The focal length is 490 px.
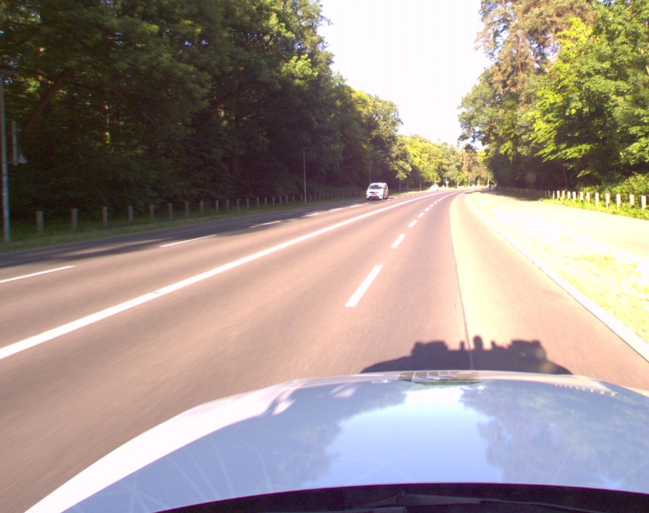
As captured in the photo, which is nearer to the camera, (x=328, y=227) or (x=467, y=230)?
(x=467, y=230)

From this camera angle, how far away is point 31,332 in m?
6.21

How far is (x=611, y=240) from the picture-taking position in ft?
37.0

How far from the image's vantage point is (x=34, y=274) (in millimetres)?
10071

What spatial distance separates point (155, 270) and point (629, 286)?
320 inches

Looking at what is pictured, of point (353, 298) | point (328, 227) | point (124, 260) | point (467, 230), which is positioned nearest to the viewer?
point (353, 298)

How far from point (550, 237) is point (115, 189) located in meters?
22.8

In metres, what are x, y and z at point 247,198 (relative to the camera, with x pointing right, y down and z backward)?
(-6.11, -4.95, -43.30)

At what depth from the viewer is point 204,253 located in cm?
1203

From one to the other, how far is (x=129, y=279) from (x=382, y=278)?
13.7 ft

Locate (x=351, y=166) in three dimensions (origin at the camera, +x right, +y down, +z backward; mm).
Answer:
(4208, -13161, -72827)

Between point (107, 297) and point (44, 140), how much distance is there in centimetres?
2642

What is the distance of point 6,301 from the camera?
7.93 metres

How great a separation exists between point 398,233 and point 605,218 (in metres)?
9.07

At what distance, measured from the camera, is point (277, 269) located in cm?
941

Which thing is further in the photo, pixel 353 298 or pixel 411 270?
pixel 411 270

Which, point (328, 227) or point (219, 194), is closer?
point (328, 227)

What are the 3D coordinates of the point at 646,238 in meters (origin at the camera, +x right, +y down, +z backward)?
(8.22, -0.35, -11.25)

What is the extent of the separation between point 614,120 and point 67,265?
76.5 feet

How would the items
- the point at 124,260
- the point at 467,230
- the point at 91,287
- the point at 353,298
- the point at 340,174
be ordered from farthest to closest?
1. the point at 340,174
2. the point at 467,230
3. the point at 124,260
4. the point at 91,287
5. the point at 353,298

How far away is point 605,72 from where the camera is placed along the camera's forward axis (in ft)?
72.3

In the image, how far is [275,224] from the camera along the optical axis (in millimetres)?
19891

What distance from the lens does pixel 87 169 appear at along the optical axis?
2610cm
